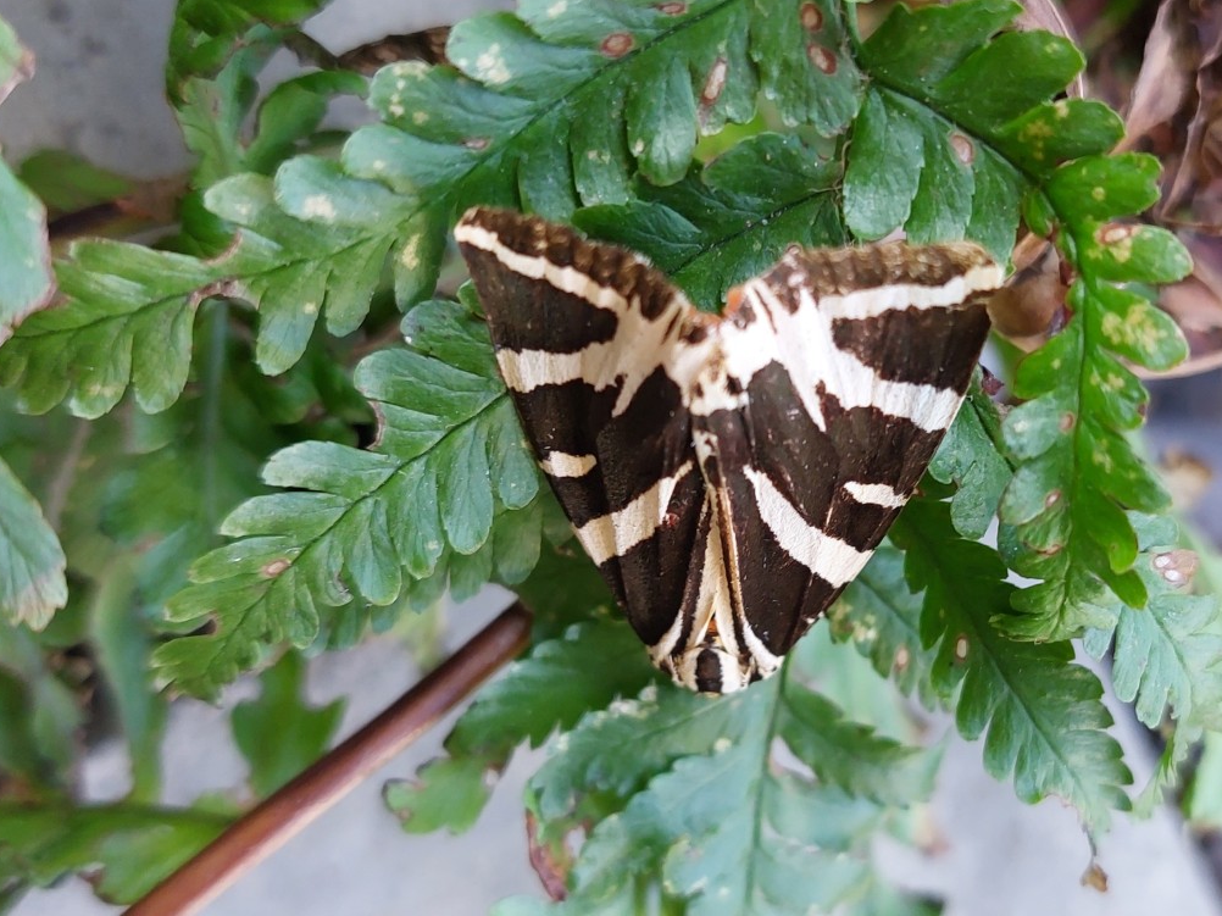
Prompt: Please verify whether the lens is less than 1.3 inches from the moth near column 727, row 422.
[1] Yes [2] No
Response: 2

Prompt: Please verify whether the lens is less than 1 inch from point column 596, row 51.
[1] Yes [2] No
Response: 2

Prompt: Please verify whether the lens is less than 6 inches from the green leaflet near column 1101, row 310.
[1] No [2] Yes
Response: 2

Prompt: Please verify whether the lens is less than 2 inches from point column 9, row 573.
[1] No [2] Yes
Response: 1

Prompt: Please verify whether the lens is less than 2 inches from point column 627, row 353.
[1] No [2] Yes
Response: 1

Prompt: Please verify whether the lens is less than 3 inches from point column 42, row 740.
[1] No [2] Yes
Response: 1

